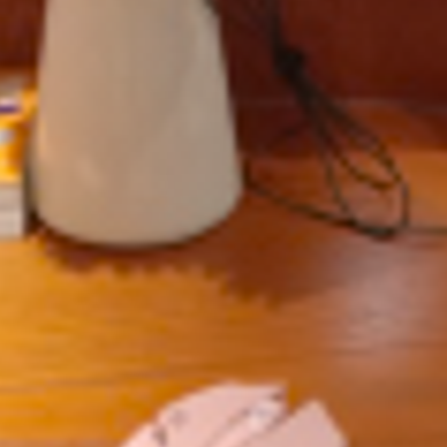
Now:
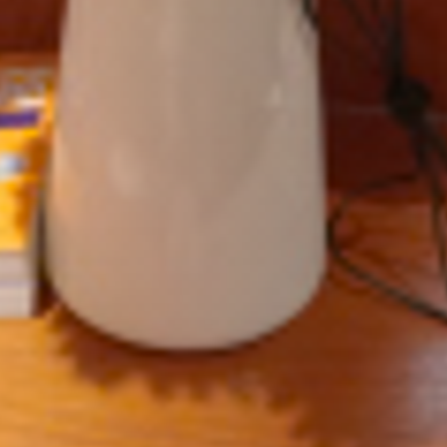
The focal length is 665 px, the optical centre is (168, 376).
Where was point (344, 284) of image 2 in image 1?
[258, 201]
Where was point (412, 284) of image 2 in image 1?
[311, 201]
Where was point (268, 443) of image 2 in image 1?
[205, 299]
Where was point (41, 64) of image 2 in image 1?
[16, 73]
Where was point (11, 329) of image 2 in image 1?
[7, 245]
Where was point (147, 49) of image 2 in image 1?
[103, 29]
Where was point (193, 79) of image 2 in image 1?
[134, 47]
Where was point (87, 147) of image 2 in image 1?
[63, 102]
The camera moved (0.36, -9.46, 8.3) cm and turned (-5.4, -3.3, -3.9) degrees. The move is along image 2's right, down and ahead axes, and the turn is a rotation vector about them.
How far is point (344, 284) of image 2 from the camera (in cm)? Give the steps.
Match in image 1: (258, 201)
Lens distortion: too large to triangulate
Depth by eye ≈ 30.6 cm
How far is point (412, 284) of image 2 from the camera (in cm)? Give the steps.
Match in image 1: (311, 201)
Lens distortion: too large to triangulate
Depth by eye ≈ 30.7 cm
